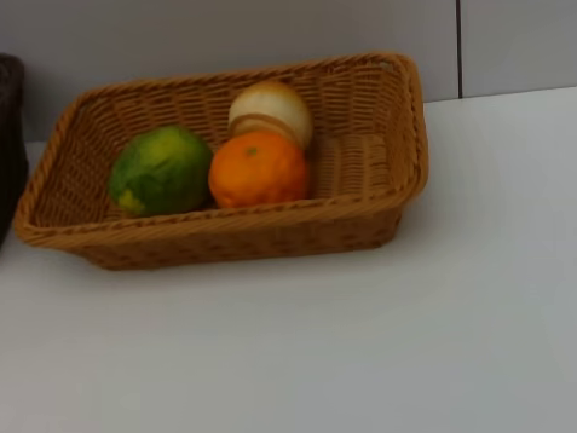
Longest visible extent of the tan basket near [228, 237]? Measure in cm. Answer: approx. 29.7 centimetres
